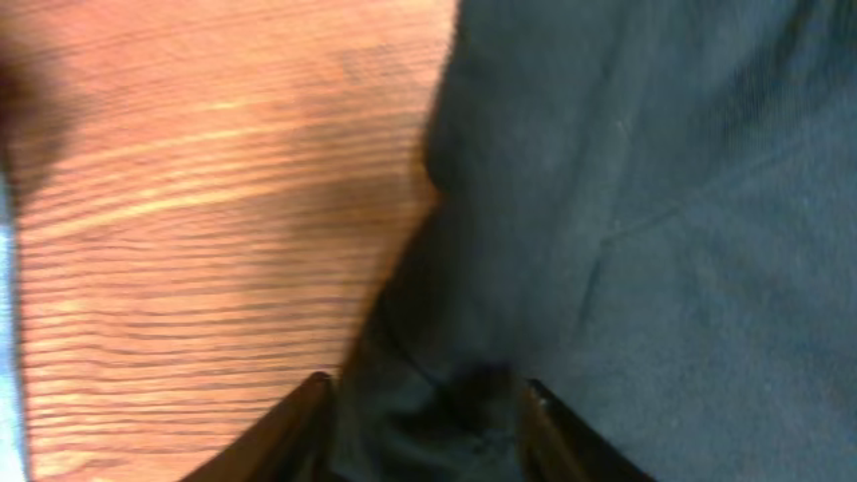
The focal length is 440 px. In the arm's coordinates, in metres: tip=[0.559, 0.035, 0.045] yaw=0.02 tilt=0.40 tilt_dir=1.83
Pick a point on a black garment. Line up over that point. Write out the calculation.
Black garment: pixel (626, 272)
Where the gripper would land: (441, 337)
Error right in the image: about 0.056 m
Error up in the image: about 0.022 m
Image right, in the arm's axes = (cos(yaw), sin(yaw)) = (cos(0.02), sin(0.02)) = (1.000, 0.020)
Image up, in the arm's axes = (-sin(yaw), cos(yaw)) = (-0.020, 1.000)
Move = error right * image right + error up * image up = 0.056 * (1.000, 0.020) + 0.022 * (-0.020, 1.000) = (0.056, 0.023) m
Goal = tip + move = (0.559, 0.035) + (0.056, 0.023) = (0.615, 0.058) m
Length of the move = sqrt(0.056^2 + 0.023^2) = 0.061 m
Lined up to begin with (within 0.02 m)? 0.061 >= 0.02, so no
